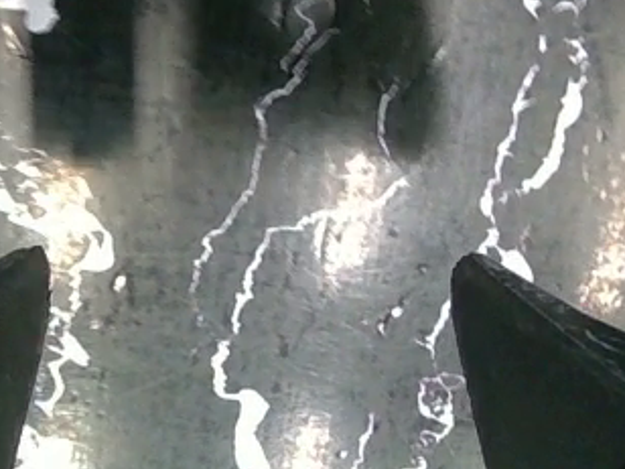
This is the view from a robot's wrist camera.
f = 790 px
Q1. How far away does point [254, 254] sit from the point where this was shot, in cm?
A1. 18.2 centimetres or so.

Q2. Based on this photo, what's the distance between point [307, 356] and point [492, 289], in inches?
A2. Roughly 3.0 inches.

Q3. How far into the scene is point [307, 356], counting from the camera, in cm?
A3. Point [307, 356] sits about 19.9 centimetres away.

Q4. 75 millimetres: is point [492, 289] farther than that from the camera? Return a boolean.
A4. True

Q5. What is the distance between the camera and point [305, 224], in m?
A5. I'd estimate 0.179 metres.

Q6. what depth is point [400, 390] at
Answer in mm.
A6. 207 millimetres or so.

